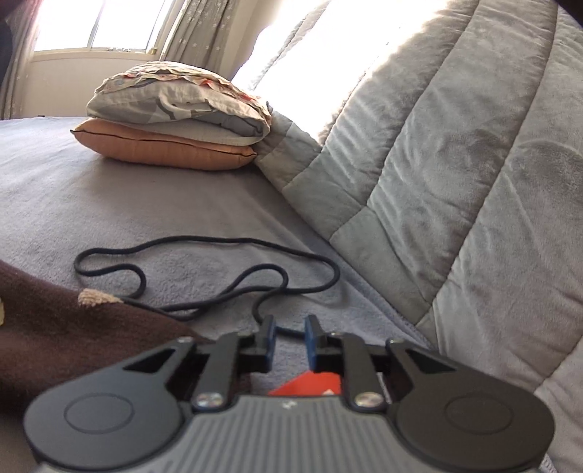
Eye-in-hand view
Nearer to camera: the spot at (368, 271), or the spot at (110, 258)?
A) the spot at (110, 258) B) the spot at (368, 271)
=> A) the spot at (110, 258)
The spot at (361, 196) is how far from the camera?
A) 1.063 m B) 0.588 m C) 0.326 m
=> C) 0.326 m
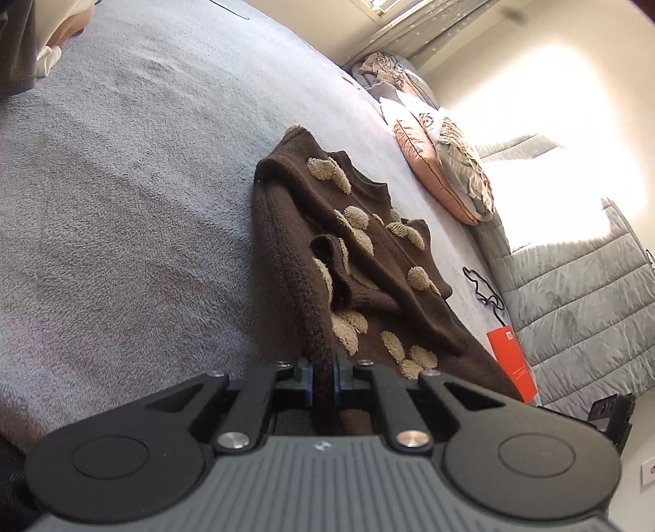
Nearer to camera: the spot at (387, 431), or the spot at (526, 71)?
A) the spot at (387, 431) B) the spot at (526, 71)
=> A) the spot at (387, 431)
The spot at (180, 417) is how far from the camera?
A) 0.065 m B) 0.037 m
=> A) 0.065 m
